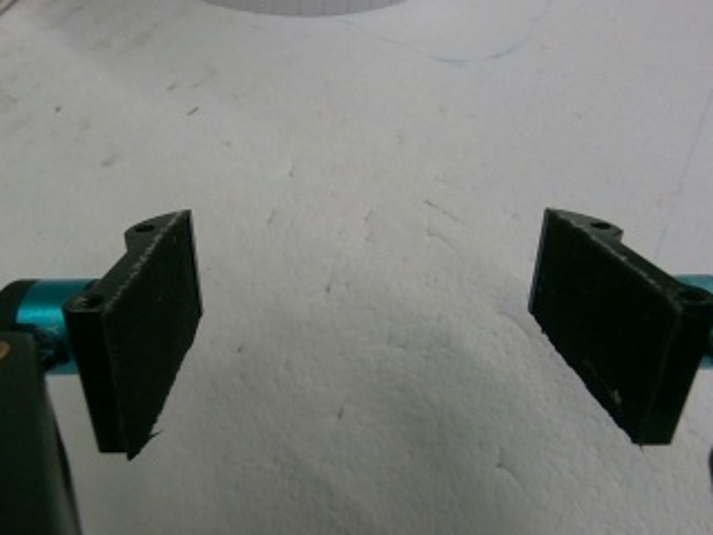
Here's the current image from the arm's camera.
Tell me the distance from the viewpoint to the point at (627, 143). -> 0.171 m.
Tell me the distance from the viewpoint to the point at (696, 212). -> 0.157 m.
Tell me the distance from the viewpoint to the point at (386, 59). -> 0.183 m.
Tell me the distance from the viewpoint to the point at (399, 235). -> 0.141 m.
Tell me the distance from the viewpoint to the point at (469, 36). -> 0.196 m.
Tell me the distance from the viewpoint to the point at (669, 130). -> 0.177 m.
